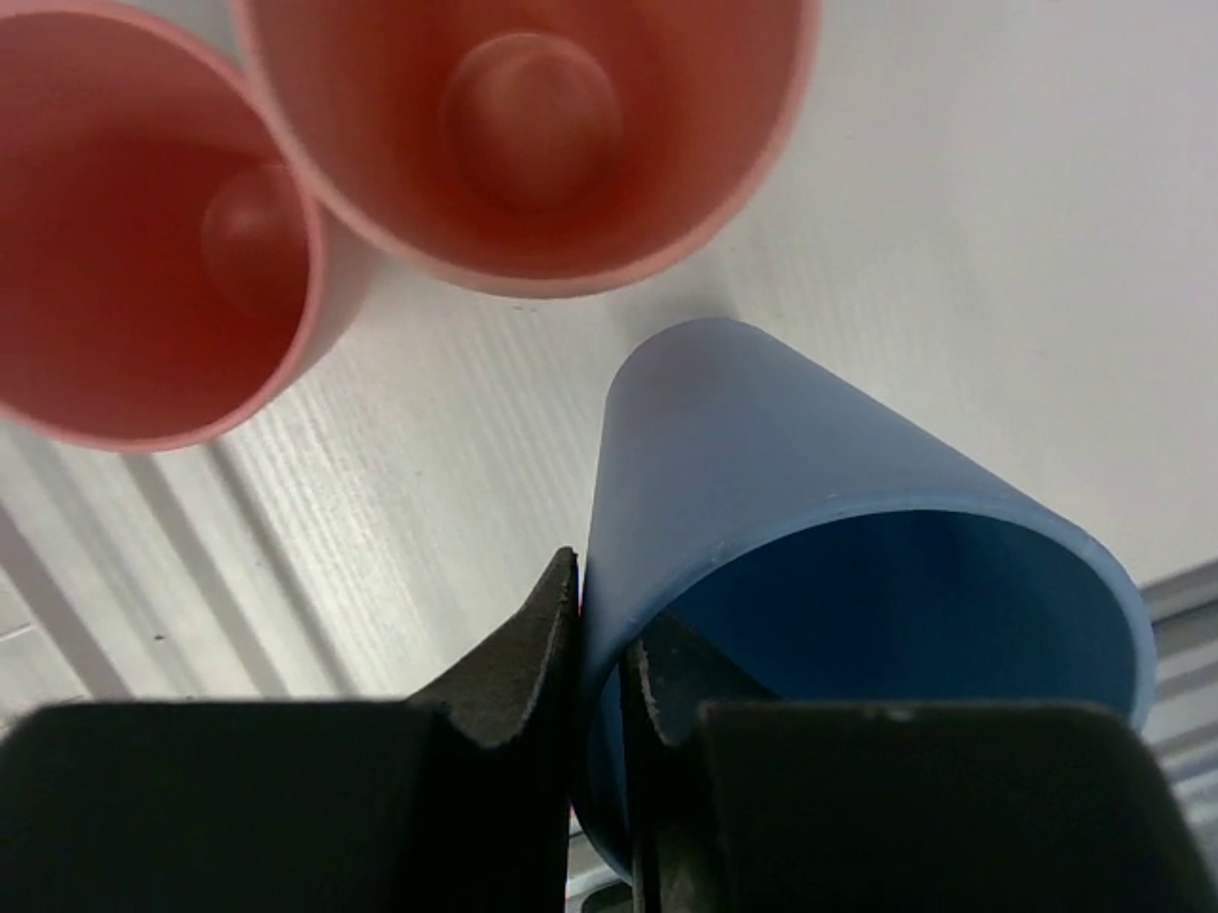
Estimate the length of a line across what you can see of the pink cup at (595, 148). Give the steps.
Physical size ≈ 7.5 cm
Edges: (286, 148), (779, 148)
Size in pixels = 779 − 286 = 493 px
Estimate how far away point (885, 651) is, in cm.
15.3
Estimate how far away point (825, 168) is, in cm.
24.2
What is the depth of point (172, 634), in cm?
26.3
